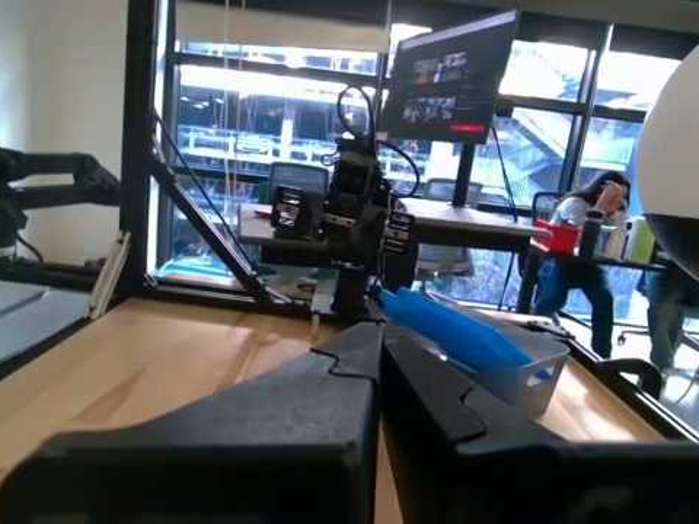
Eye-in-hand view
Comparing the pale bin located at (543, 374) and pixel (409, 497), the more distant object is the pale bin located at (543, 374).
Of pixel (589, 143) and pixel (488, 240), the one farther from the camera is pixel (589, 143).
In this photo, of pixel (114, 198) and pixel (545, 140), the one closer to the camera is pixel (114, 198).
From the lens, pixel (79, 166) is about 74.3 centimetres away.
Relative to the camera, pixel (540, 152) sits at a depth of 321.3 centimetres.
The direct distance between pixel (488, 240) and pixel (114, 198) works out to 98.7 centimetres.
